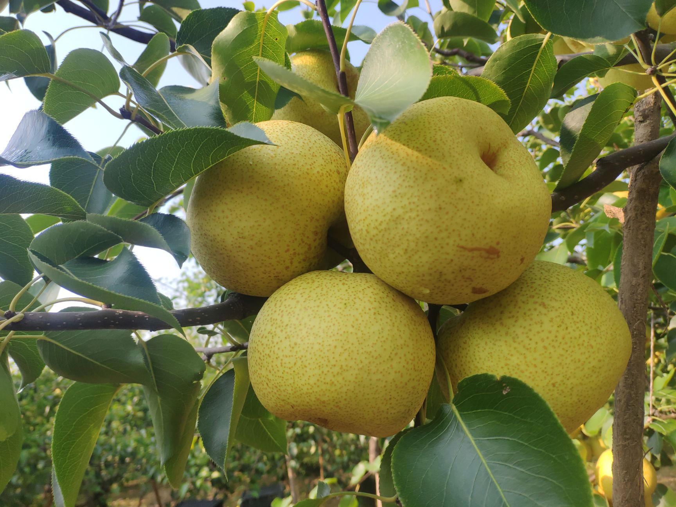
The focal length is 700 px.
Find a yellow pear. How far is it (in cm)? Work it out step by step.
Pixel: (442, 202)
Endpoints: (405, 111), (489, 293)
Size in pixels = √((489 − 405)² + (293 − 111)²) = 200 px
Real size ≈ 8.7 cm
Depth = focal length × real size ÷ size in pixels = 700 × 8.7 ÷ 200 = 30.4 cm
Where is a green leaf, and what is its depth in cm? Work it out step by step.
Pixel: (168, 162)
Endpoints: (106, 185), (259, 141)
Size in pixels = √((259 − 106)² + (185 − 141)²) = 159 px
Real size ≈ 7.2 cm
Depth = focal length × real size ÷ size in pixels = 700 × 7.2 ÷ 159 = 31.7 cm
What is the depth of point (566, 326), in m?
0.326
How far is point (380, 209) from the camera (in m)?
0.301
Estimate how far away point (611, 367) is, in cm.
32.9
